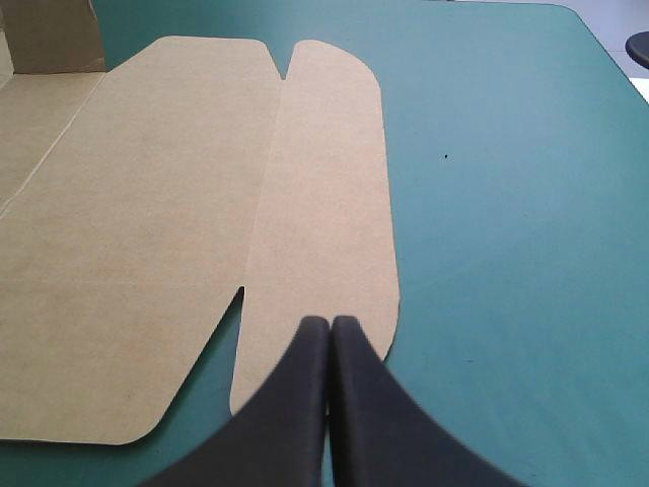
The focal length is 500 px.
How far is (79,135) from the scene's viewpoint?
0.44 meters

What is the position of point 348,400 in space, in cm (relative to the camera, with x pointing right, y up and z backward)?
(0.4, -3.0, -8.3)

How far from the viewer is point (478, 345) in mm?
303

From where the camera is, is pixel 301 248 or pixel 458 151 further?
pixel 458 151

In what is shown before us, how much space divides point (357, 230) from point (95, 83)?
1.049ft

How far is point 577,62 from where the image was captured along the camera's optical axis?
575 millimetres

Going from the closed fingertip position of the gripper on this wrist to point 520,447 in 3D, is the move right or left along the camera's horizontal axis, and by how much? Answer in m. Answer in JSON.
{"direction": "right", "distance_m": 0.100}

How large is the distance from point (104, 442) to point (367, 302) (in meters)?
0.16

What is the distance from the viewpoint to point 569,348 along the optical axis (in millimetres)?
304

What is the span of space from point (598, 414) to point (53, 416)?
0.29m

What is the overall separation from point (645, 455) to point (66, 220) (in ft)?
1.26

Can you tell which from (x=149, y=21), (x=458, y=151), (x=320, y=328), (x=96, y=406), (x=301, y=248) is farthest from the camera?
(x=149, y=21)

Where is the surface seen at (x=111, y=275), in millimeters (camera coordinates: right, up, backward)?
(-138, -36, -327)

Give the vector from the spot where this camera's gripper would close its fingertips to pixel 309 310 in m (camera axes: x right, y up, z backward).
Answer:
(-0.010, -0.024, -0.185)

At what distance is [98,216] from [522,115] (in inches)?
15.42

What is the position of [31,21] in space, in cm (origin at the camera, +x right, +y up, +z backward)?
(-28.0, 19.0, -48.5)

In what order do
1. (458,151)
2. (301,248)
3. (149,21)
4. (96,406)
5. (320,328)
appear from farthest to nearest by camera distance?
(149,21) > (458,151) > (301,248) > (96,406) > (320,328)

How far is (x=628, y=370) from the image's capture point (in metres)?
0.29

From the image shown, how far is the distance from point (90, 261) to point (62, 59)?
278 millimetres

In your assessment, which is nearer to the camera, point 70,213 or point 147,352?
point 147,352

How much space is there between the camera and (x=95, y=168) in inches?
16.05

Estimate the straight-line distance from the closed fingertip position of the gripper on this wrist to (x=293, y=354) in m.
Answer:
0.03

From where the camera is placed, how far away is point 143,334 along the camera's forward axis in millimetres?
297

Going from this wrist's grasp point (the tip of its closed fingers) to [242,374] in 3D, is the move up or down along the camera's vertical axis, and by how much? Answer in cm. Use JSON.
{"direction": "down", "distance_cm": 5.4}

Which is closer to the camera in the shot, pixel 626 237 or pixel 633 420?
pixel 633 420

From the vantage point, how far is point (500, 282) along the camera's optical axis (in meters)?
0.34

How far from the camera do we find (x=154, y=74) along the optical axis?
1.700 ft
